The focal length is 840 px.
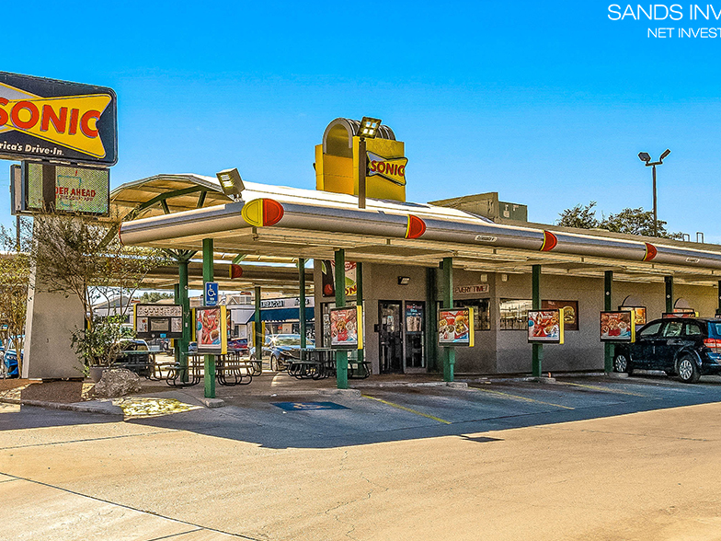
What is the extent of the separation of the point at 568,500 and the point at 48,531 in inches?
195

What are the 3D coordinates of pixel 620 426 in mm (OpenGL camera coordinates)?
(4520, -2712, -14455)

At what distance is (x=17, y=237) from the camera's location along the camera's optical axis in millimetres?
22804

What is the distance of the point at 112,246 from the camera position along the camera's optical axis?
20226 millimetres

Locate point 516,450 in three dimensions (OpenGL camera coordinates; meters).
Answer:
(2.21, -2.55, -11.82)

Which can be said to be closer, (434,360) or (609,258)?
(609,258)

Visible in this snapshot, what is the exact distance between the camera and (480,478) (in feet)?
31.8

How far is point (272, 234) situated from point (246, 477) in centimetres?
838

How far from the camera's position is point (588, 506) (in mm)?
8132

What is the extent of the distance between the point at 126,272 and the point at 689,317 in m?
15.6

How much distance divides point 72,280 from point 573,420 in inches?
471

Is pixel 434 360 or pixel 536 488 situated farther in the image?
pixel 434 360

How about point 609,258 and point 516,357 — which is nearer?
point 609,258

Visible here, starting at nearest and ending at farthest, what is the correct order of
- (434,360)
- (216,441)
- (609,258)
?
(216,441), (609,258), (434,360)

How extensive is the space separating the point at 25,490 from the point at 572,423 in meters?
9.38

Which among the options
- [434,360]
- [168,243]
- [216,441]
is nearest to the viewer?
[216,441]

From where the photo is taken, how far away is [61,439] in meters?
13.4

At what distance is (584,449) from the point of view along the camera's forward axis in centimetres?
1179

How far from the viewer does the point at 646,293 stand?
3383 cm

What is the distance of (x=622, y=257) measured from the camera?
23.2 m

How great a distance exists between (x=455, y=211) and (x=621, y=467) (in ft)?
53.7

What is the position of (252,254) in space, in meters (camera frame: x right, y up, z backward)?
(-3.30, 0.49, -25.90)

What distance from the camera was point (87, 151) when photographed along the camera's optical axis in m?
21.4
